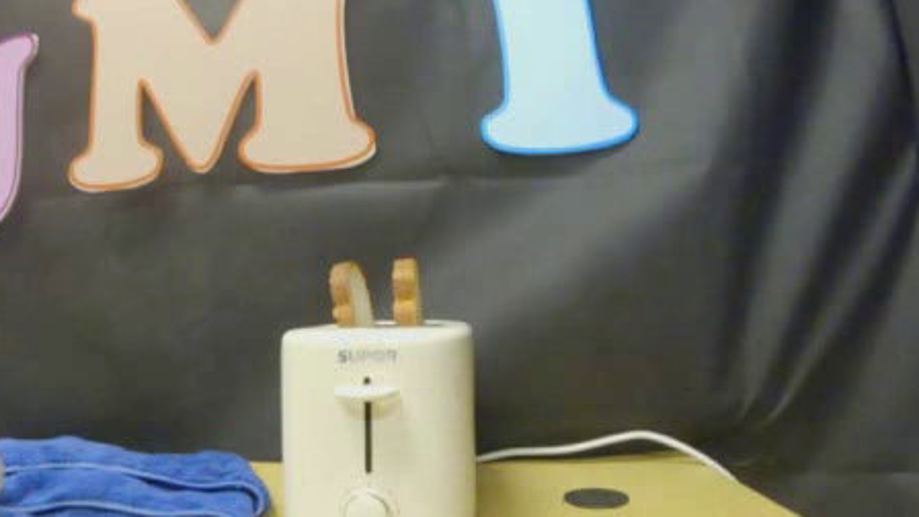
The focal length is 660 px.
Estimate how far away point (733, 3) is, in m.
0.599
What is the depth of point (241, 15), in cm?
76.4
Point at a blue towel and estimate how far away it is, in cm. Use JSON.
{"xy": [89, 493], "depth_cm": 46.8}
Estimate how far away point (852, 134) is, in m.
0.547
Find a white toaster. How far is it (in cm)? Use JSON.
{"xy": [380, 380], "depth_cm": 42.2}
